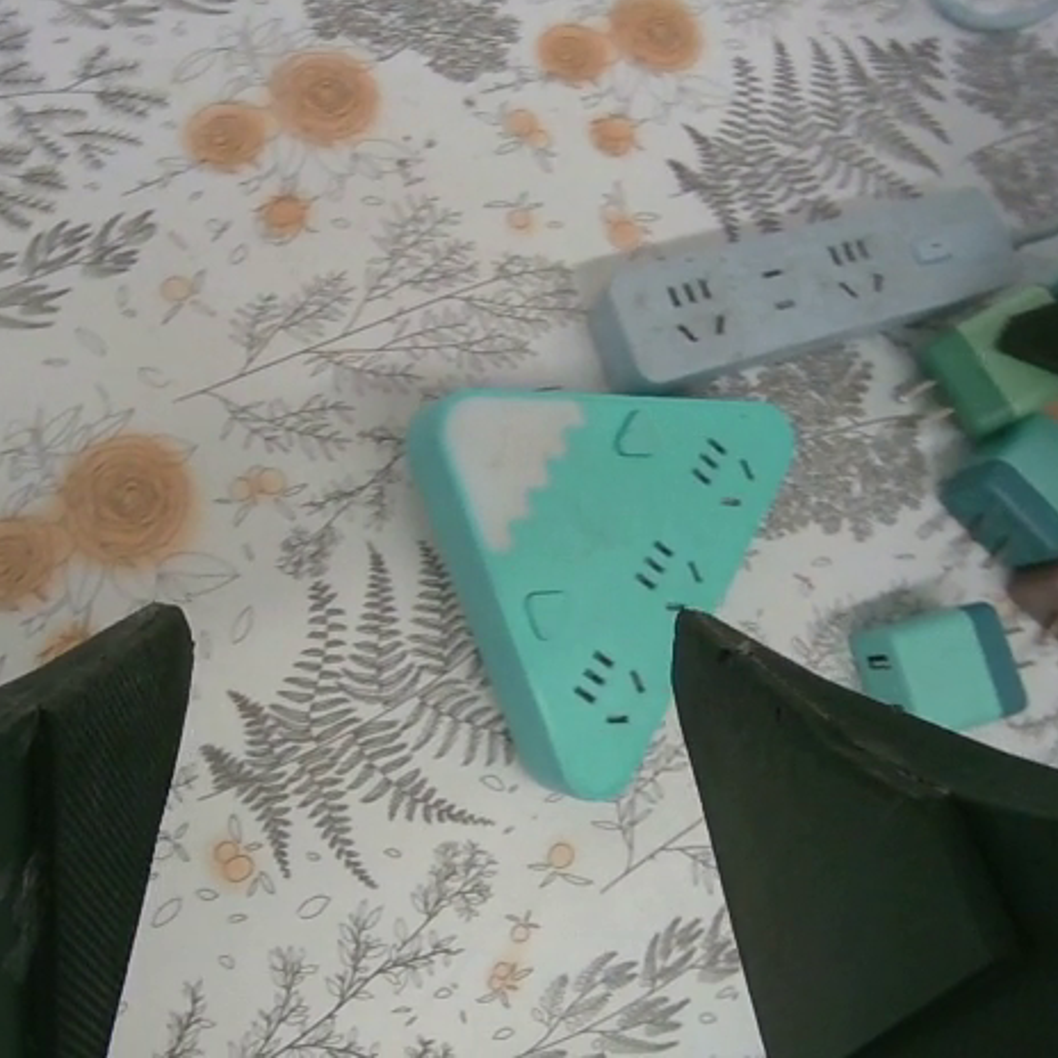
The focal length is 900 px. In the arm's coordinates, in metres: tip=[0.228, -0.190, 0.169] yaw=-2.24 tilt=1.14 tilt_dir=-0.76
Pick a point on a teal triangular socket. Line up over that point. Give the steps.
Teal triangular socket: pixel (600, 568)
Where the gripper would land: (340, 689)
Gap right in the image ≈ 0.078 m
Gap up in the image ≈ 0.036 m
Image right, in the arm's axes = (cos(yaw), sin(yaw)) = (cos(-2.24), sin(-2.24)) = (-0.620, -0.784)
Image up, in the arm's axes = (-sin(yaw), cos(yaw)) = (0.784, -0.620)
Move = gap right × image right + gap up × image up = 0.078 × (-0.620, -0.784) + 0.036 × (0.784, -0.620) = (-0.020, -0.083) m
Target = tip + move = (0.228, -0.190) + (-0.020, -0.083) = (0.208, -0.273) m
Distance to move = √((-0.020)² + (-0.083)²) = 0.085 m
Lined up before moving (within 0.02 m)? 0.085 ≥ 0.02, so no
